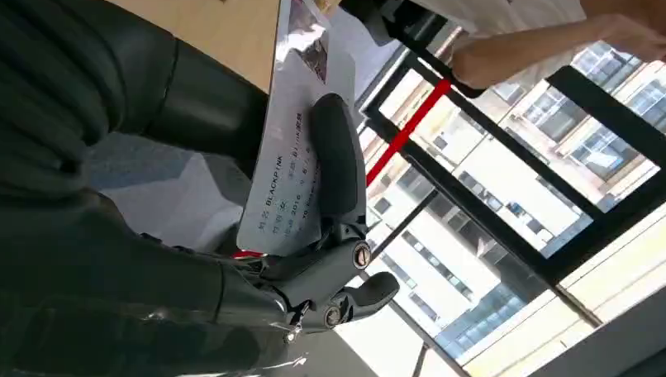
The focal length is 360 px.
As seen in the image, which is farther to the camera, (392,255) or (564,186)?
(392,255)

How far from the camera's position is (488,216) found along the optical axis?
130.69 inches

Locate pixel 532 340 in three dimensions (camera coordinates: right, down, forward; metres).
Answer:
(2.070, 1.575, 3.655)

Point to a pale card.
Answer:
[295,145]

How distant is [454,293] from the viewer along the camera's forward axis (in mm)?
3840

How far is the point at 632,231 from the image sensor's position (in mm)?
3169

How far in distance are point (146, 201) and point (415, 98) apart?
2.603 meters

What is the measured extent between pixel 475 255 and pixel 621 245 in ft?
4.168

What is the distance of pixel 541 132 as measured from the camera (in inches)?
122.34

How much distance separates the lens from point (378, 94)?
11.895ft

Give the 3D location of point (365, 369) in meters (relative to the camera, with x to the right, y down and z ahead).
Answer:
(0.286, 1.593, 3.117)

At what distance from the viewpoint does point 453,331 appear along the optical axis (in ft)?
12.859

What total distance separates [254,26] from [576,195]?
3.385 metres

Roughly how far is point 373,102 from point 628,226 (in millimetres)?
2476

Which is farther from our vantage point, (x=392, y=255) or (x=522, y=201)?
(x=392, y=255)

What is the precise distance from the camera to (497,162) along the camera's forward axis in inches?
129.76

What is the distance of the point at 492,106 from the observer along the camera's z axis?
321.9 cm

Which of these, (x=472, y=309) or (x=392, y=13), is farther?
(x=472, y=309)
